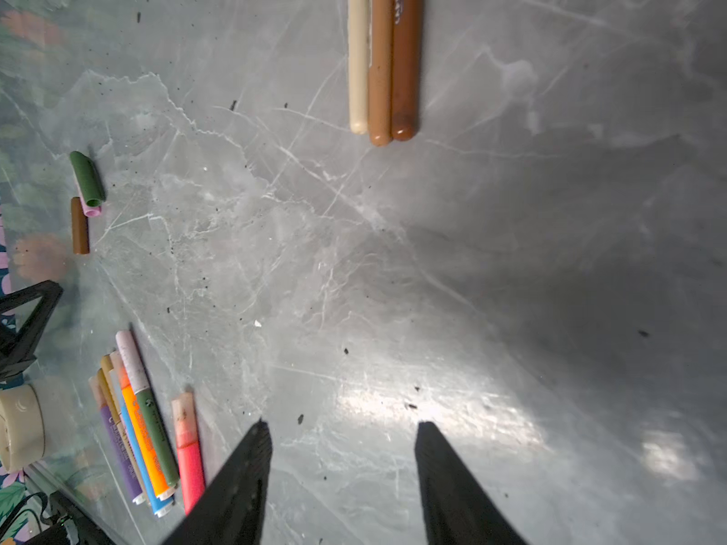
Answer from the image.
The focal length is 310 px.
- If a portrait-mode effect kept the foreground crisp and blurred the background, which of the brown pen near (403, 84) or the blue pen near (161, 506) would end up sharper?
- The brown pen
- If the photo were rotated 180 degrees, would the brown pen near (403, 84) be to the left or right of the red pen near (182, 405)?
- Left
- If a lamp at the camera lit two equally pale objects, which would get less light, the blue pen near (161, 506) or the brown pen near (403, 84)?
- The blue pen
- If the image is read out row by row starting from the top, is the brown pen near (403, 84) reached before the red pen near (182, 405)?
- Yes
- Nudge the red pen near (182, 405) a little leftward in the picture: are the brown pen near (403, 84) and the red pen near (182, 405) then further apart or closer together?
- Further apart
